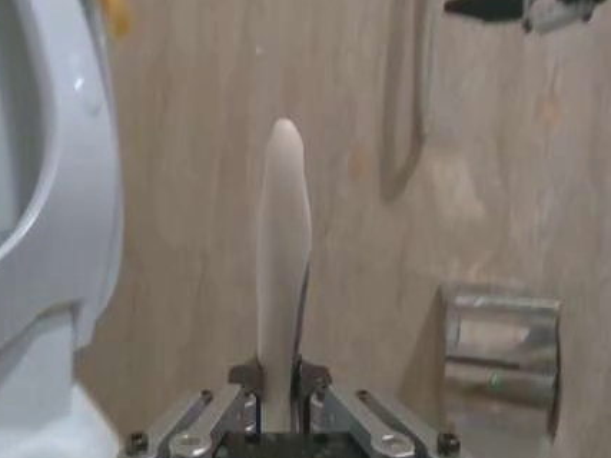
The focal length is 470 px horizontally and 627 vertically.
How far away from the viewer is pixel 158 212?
0.799 meters

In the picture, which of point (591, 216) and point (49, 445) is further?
point (591, 216)

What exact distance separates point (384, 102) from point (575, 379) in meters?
0.398

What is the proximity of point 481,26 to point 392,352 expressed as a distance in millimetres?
382

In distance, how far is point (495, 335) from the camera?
0.596 meters

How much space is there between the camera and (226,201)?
773mm

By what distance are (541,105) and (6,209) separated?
0.671 metres

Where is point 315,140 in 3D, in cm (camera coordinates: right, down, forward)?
(1.5, -10.5, 74.5)

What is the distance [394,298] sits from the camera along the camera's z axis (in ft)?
2.371

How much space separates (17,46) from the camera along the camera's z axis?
39.7 centimetres

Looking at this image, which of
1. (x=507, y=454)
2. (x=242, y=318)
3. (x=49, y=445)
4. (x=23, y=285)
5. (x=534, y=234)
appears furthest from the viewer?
(x=242, y=318)

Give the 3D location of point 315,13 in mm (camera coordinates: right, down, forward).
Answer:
(15, -256, 741)

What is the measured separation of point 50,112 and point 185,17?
439mm

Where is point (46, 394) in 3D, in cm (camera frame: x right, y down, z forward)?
(-25.0, 12.0, 42.6)

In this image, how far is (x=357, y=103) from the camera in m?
0.728

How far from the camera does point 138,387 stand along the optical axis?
2.700 ft

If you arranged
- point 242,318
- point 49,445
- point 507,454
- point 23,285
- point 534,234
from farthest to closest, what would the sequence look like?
point 242,318
point 534,234
point 507,454
point 49,445
point 23,285

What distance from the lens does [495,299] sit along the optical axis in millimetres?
613

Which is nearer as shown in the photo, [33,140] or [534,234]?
[33,140]

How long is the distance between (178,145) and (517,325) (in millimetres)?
554

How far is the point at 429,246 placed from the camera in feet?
2.327

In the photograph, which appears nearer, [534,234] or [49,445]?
[49,445]
